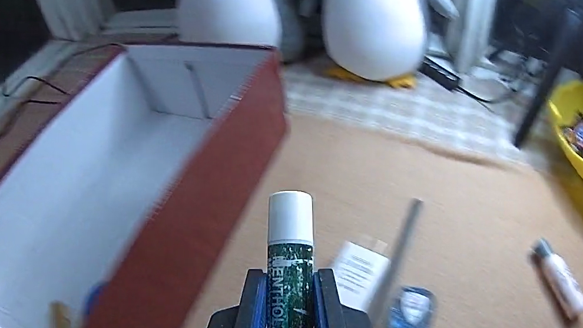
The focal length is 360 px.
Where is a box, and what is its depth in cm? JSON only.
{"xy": [223, 161], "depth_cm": 26.2}
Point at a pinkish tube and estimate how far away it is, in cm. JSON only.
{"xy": [562, 278], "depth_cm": 22.1}
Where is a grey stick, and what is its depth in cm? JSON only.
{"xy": [403, 243], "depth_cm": 28.3}
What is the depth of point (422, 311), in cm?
22.9
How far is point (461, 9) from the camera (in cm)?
36.5
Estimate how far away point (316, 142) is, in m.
0.364
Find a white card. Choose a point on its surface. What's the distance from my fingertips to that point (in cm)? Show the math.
Where the fingertips would meet: pixel (292, 286), depth ≈ 12.9 cm
White card: pixel (361, 267), depth ≈ 25.1 cm
Ahead = object depth − fingertip depth = 25.1 − 12.9 = 12.2 cm
Right of the fingertips ≈ 5.0 cm
Down from the fingertips ≈ 2.1 cm
Distance = √(ahead² + right² + down²) = √(12.2² + 5.0² + 2.1²) = 13.4 cm
